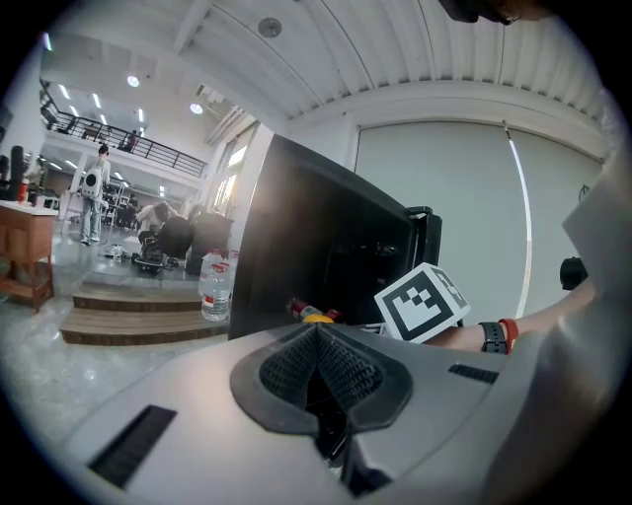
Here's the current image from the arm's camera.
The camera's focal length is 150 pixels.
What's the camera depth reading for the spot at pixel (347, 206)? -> 32.3 centimetres.
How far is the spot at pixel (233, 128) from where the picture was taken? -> 447.3 centimetres.
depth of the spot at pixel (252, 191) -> 248.1 centimetres.
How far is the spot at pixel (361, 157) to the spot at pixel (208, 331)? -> 256.1 centimetres.
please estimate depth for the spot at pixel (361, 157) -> 165.7 centimetres.
